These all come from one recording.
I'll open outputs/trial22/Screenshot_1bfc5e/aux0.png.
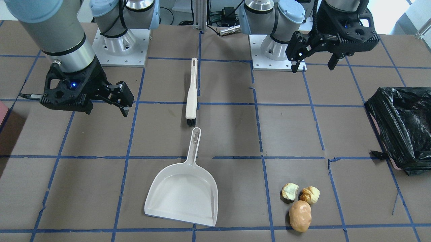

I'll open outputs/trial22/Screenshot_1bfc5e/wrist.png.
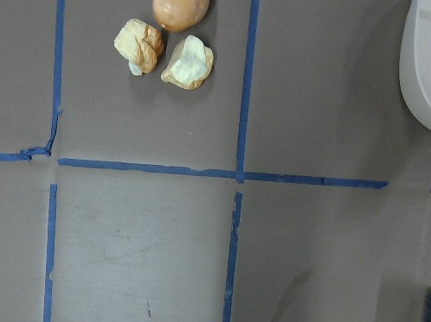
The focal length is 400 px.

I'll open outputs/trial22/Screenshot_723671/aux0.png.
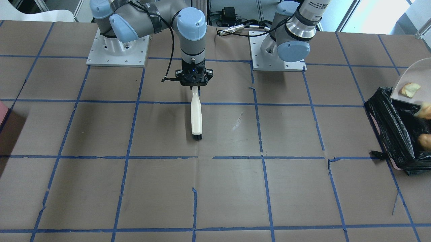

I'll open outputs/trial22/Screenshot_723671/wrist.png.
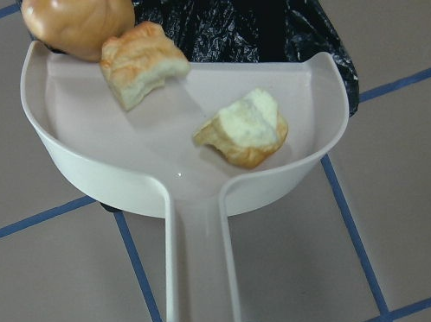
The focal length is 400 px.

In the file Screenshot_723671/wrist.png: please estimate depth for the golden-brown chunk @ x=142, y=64 0.270 metres
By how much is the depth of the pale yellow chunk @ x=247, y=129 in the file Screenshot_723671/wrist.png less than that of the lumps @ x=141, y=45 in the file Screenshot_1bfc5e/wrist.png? 0.202 metres
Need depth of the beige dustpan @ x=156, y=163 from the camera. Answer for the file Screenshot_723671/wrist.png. 0.263 metres
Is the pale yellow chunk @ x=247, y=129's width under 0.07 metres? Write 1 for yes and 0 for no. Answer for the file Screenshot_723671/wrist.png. 1
